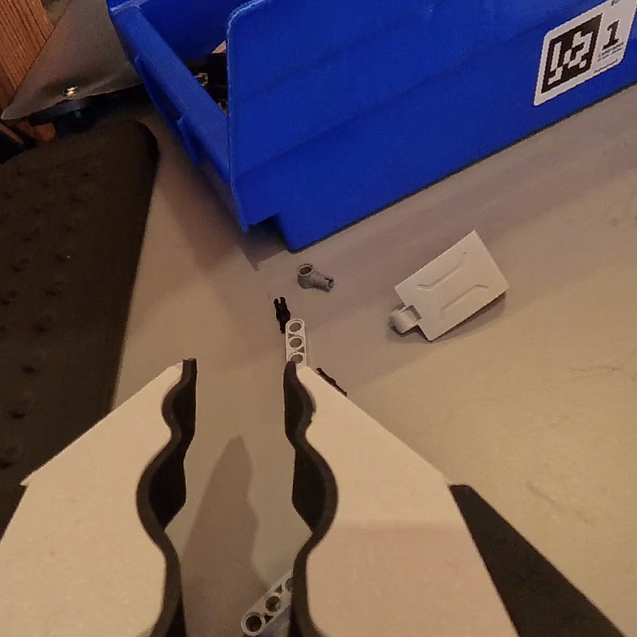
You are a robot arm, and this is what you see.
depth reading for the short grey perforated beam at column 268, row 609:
0.161 meters
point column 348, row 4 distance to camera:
0.205 meters
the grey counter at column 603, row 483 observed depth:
0.180 meters
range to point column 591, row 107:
0.301 meters
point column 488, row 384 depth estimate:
0.210 meters
